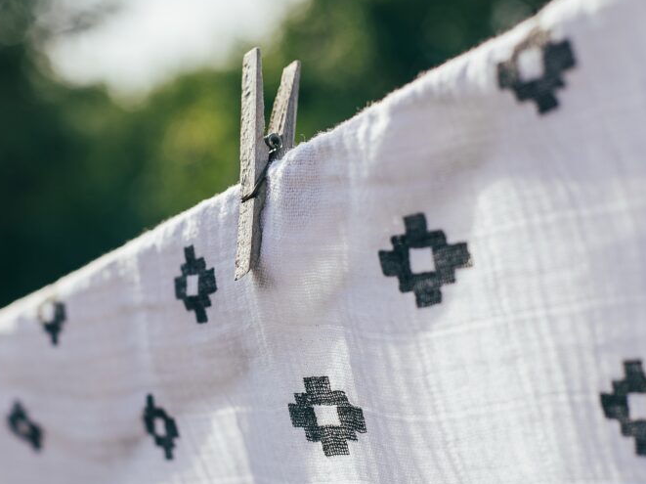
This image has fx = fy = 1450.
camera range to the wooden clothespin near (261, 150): 0.450 metres
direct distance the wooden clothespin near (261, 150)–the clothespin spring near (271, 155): 0.009 metres
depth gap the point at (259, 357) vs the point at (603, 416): 0.091 metres
